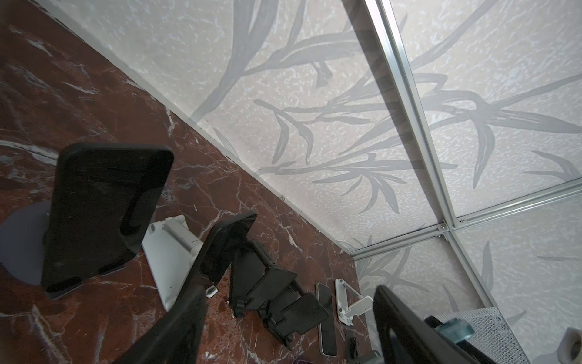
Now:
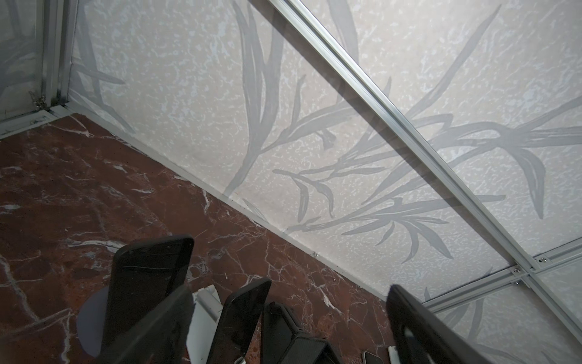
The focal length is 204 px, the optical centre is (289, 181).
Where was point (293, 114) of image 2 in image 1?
[291, 32]
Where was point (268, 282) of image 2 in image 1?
[253, 216]
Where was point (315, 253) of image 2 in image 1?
[283, 197]
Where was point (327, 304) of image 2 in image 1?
[291, 243]
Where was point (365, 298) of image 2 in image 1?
[322, 240]
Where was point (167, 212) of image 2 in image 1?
[120, 124]
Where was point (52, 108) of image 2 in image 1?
out of view
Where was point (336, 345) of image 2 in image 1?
[296, 277]
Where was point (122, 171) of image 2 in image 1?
[43, 52]
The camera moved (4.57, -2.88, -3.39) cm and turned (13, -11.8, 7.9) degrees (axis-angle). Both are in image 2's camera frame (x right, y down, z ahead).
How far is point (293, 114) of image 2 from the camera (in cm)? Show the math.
Match in image 1: (291, 32)
Lens distortion: small, but non-square pixels can throw off triangulation
Depth ≈ 43.1 cm
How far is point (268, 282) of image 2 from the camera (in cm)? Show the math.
Match in image 1: (253, 216)
Lens distortion: small, but non-square pixels can throw off triangulation
Depth ≈ 27.4 cm
